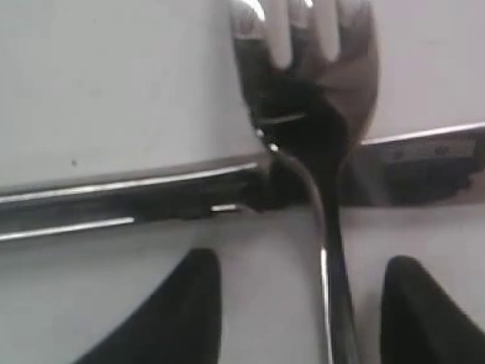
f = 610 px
(1) how far r the fingers from the fork at (298, 86)
Solution: 1.9 in.
